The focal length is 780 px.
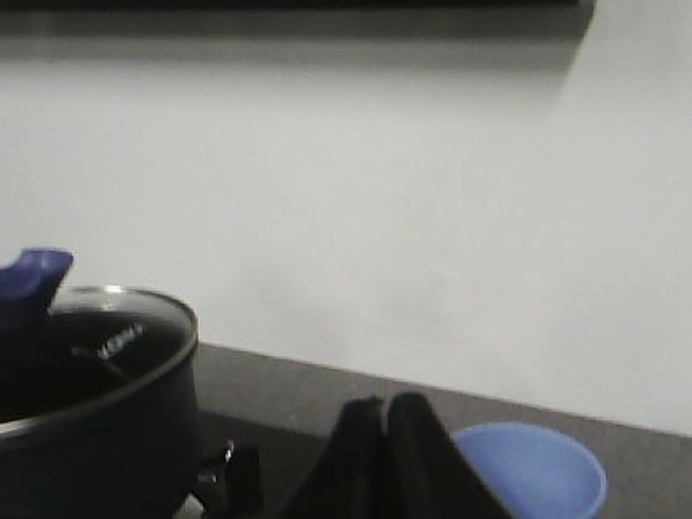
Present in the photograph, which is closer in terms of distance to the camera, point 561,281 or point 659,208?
point 659,208

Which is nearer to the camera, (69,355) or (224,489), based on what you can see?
(69,355)

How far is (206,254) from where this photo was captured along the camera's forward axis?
70.6cm

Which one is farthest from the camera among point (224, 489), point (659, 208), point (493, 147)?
point (493, 147)

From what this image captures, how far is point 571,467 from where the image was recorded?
370 mm

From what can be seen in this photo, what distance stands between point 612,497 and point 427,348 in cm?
19.5

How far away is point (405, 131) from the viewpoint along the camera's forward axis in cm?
58.0

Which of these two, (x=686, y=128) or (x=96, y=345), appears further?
(x=686, y=128)

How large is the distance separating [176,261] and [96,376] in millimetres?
359

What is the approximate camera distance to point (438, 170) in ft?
1.896

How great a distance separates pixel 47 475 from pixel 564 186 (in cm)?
36.9

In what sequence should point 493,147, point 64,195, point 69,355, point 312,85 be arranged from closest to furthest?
point 69,355 < point 493,147 < point 312,85 < point 64,195

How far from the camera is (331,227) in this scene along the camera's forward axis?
0.638 m

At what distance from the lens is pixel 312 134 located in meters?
0.617

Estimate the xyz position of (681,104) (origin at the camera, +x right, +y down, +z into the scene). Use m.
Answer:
(0.213, -0.098, 0.485)

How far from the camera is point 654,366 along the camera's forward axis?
0.557 m

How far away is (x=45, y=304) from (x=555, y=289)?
347 millimetres

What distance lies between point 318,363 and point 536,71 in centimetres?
31.8

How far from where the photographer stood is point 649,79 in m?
0.488

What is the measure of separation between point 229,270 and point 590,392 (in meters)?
0.324

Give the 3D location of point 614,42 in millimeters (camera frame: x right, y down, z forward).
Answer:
(172, -139, 490)

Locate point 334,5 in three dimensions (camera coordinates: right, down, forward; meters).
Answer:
(-0.007, -0.164, 0.503)

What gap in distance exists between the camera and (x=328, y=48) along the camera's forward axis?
586mm
